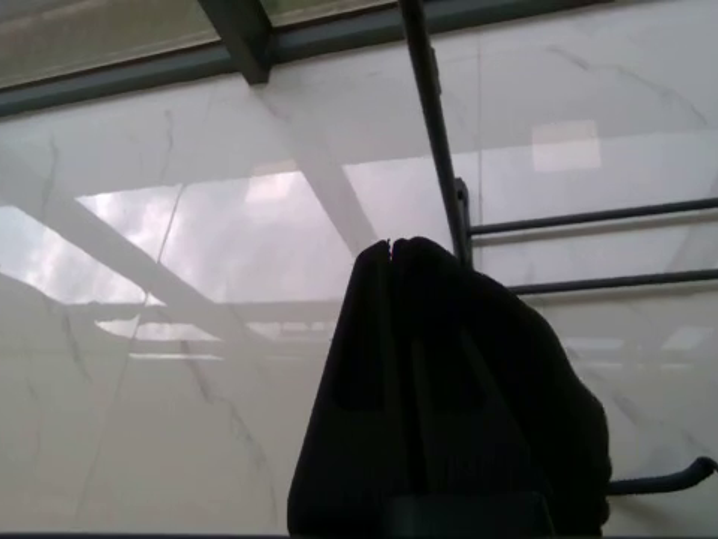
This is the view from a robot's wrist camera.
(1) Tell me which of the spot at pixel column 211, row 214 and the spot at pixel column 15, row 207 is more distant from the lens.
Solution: spot at pixel column 15, row 207
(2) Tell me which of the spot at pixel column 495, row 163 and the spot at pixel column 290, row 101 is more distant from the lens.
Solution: spot at pixel column 290, row 101
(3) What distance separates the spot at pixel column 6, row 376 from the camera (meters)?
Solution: 1.18
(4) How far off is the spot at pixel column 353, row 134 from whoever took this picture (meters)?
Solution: 1.26
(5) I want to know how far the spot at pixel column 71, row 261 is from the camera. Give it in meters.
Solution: 1.31
